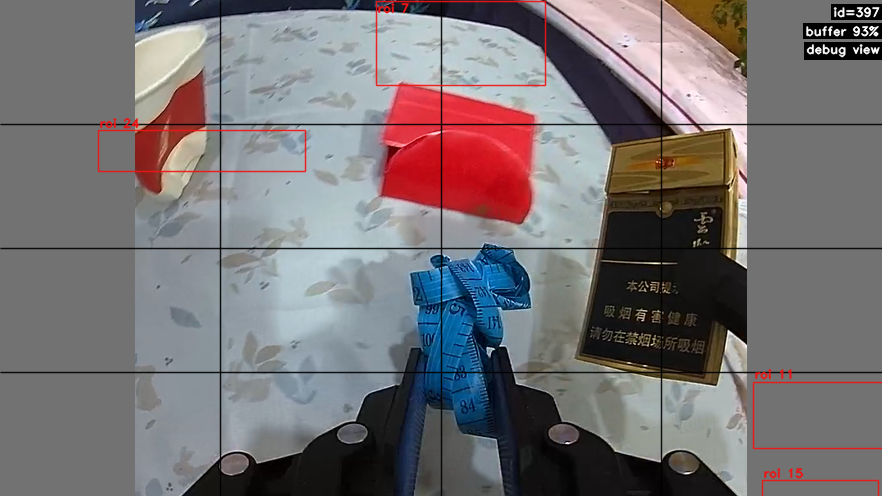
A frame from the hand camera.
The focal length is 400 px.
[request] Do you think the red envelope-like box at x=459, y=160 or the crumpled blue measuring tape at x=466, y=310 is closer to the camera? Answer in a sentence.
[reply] Measured from the camera, the closer of the red envelope-like box at x=459, y=160 and the crumpled blue measuring tape at x=466, y=310 is the crumpled blue measuring tape.
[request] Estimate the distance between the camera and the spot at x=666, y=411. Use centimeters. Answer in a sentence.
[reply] The camera is separated from the spot at x=666, y=411 by 19.1 centimeters.
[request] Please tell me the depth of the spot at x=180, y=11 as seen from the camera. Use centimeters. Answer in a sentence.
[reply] Along the camera's viewing axis, the spot at x=180, y=11 is 37.7 centimeters out.
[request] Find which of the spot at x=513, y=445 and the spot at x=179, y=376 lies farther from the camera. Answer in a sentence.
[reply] Of the spot at x=513, y=445 and the spot at x=179, y=376, the one sitting further away is the spot at x=179, y=376.
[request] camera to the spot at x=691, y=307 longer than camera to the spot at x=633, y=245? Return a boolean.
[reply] False
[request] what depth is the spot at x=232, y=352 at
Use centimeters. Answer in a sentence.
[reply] The spot at x=232, y=352 is at a depth of 16.3 centimeters.
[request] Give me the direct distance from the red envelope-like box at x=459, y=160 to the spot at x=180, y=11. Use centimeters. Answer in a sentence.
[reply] The distance from the red envelope-like box at x=459, y=160 to the spot at x=180, y=11 is 48.6 centimeters.
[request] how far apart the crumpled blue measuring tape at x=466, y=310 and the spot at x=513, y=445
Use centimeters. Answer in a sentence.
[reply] Measured point to point, the crumpled blue measuring tape at x=466, y=310 and the spot at x=513, y=445 are 4.5 centimeters apart.
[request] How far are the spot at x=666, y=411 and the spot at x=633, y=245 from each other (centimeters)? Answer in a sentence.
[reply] The distance separating the spot at x=666, y=411 and the spot at x=633, y=245 is roughly 12.8 centimeters.
